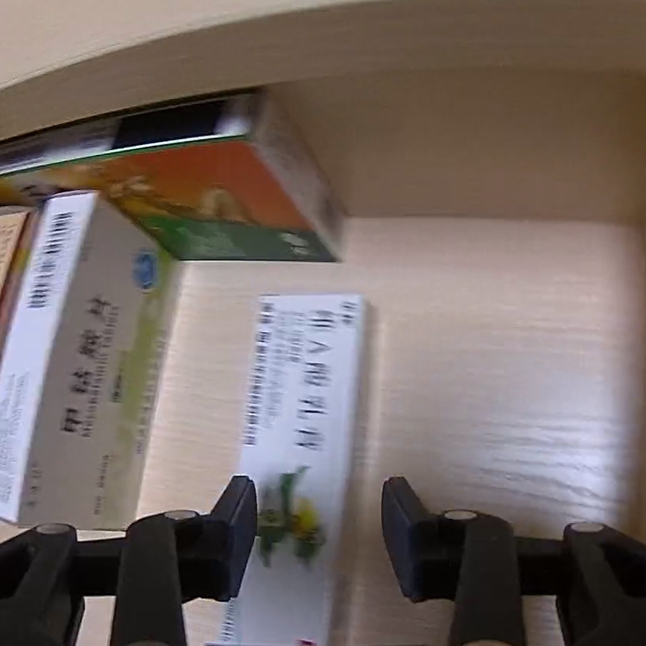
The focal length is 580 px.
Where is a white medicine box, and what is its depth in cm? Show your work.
Pixel: (306, 380)
Edge pixels: (238, 462), (349, 475)
Span in the image = √((349 − 238)² + (475 − 462)²) = 112 px
Physical span ≈ 3.1 cm
Distance from the camera = focal length × physical span ÷ span in the image = 580 × 3.1 ÷ 112 = 16.1 cm
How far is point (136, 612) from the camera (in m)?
0.07
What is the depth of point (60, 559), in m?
0.08
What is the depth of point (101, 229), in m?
0.16
